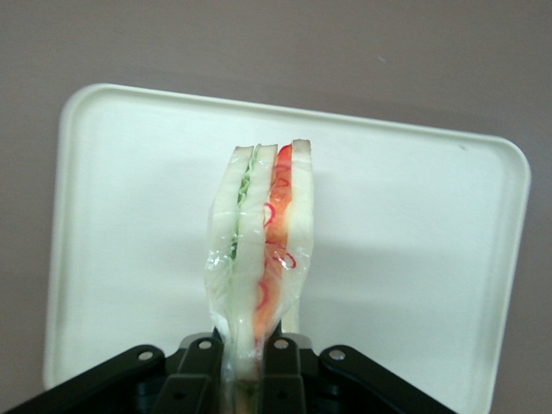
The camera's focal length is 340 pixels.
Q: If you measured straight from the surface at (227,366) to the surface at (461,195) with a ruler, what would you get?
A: The distance is about 0.251 meters.
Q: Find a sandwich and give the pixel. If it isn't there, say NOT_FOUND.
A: (261,241)
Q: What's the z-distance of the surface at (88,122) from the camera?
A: The surface at (88,122) sits about 0.262 meters away.
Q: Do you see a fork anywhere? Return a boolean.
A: false
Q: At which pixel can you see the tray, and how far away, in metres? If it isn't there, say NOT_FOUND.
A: (414,216), 0.283 meters
